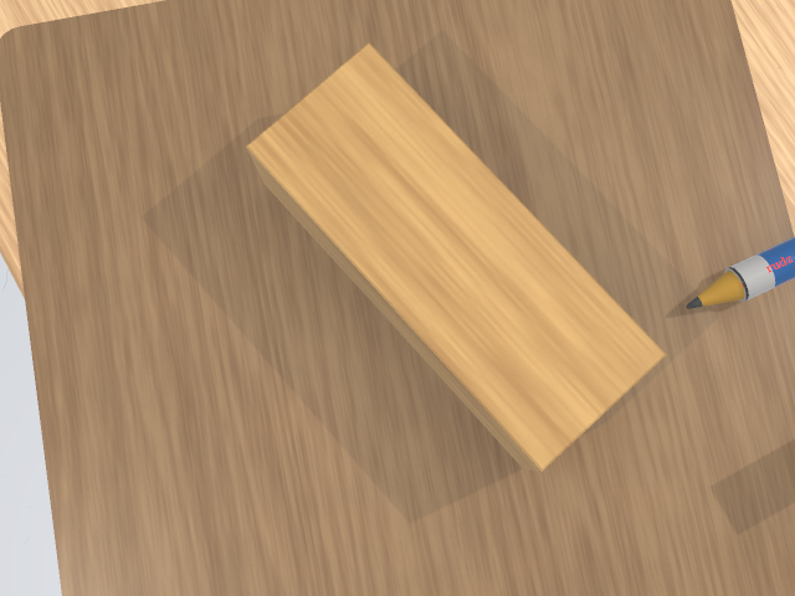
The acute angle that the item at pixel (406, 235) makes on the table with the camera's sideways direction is 48 degrees.
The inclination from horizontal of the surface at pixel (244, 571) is 0 degrees.
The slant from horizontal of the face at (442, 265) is 0 degrees.
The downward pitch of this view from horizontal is 81 degrees.
